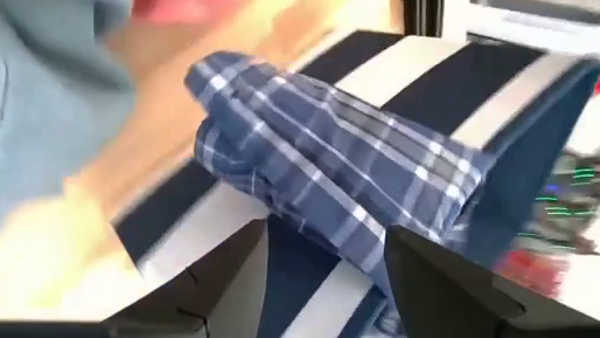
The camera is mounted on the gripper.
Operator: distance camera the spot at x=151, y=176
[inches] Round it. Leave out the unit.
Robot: 14
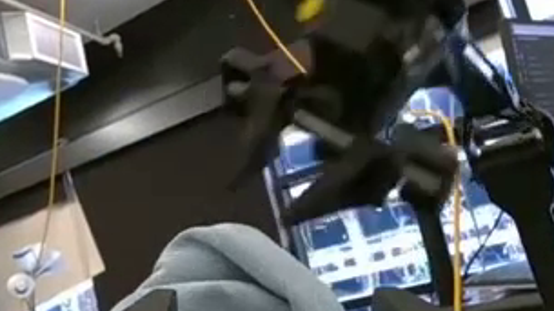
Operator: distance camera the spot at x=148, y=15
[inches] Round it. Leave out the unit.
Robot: 144
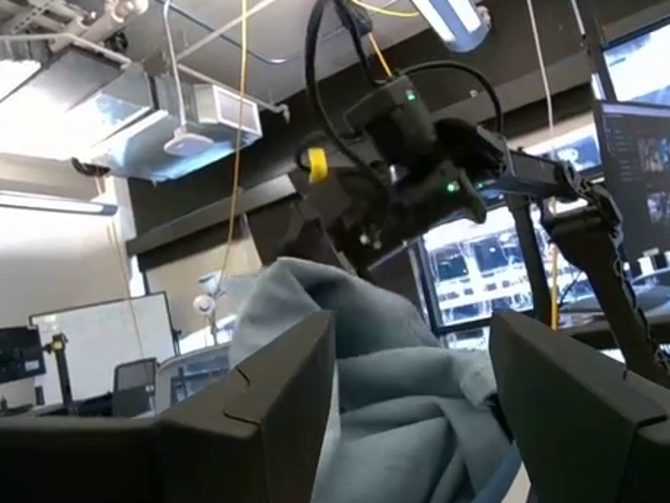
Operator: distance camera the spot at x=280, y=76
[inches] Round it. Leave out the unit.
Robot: 136
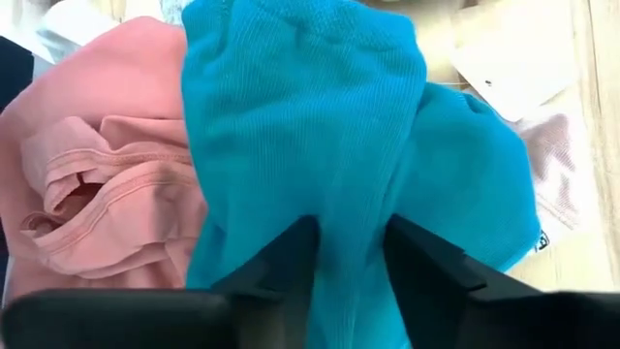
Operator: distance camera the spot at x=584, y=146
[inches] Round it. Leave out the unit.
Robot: 6
